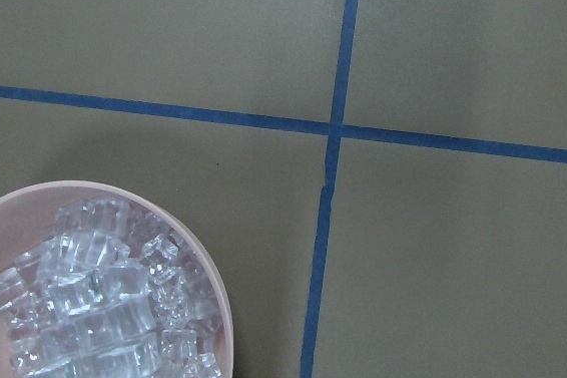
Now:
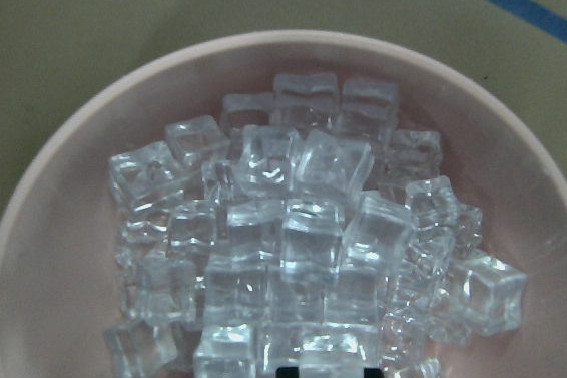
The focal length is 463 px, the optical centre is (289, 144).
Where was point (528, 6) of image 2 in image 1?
[224, 115]
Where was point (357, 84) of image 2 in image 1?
[88, 201]
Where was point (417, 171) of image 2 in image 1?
[147, 236]
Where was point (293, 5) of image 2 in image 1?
[90, 164]
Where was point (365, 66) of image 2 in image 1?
[72, 192]
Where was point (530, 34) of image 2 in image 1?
[232, 130]
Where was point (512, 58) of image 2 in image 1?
[227, 147]
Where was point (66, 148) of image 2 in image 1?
out of view
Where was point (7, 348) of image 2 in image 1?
out of view
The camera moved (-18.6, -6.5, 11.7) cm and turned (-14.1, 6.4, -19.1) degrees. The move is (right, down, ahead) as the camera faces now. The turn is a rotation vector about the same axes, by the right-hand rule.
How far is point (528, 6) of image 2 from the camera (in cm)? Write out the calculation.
Same point in image 1: (224, 115)
Lens distortion: small
With the camera's turn undone = (224, 115) rotated by (14.1, -6.4, 19.1) degrees = (200, -34)
Parallax in x = 200 − 528 = -328 px
Pixels from centre = 200 − 289 = -89 px
Depth = (focal length × move right − pixels from centre × move ahead) / parallax = (463 × (-18.6) − (-89) × 11.7) / (-328) = (-8611.8 − (-1041.3)) / (-328) = -7570.5 / (-328) = 23.1 cm
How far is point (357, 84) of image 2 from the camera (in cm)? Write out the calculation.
Same point in image 1: (88, 201)
Lens distortion: small
With the camera's turn undone = (88, 201) rotated by (14.1, -6.4, 19.1) degrees = (31, 5)
Parallax in x = 31 − 357 = -326 px
Pixels from centre = 31 − 289 = -258 px
Depth = (focal length × move right − pixels from centre × move ahead) / parallax = (463 × (-18.6) − (-258) × 11.7) / (-326) = (-8611.8 − (-3018.6)) / (-326) = -5593.2 / (-326) = 17.2 cm
